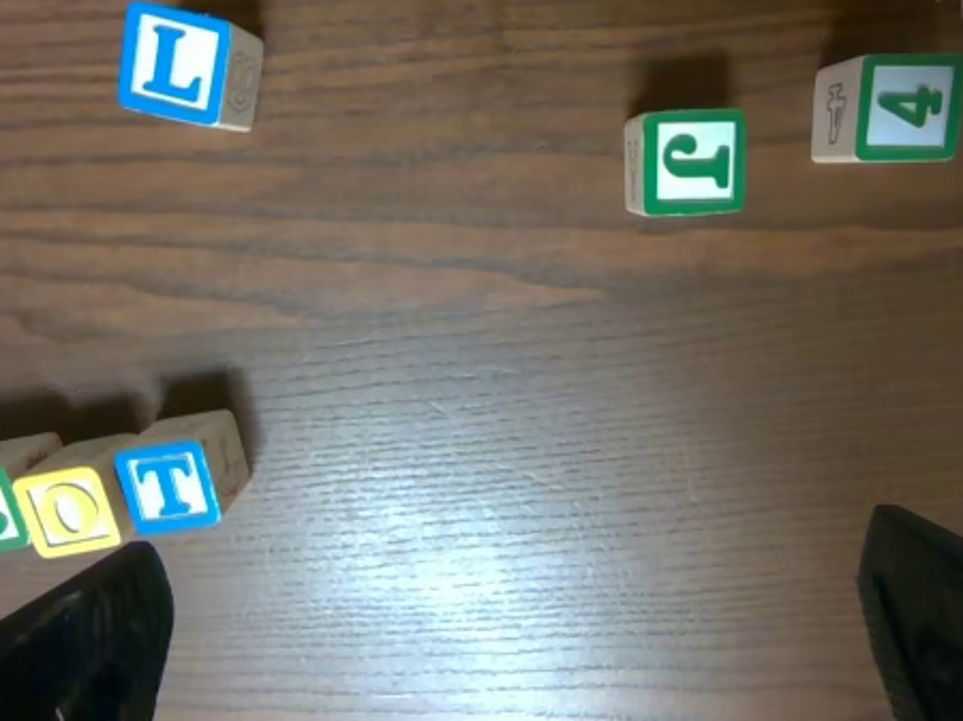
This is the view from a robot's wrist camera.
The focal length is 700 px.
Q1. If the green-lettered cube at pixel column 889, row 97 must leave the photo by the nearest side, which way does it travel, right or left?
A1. right

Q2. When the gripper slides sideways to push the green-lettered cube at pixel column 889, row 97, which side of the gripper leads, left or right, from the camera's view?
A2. right

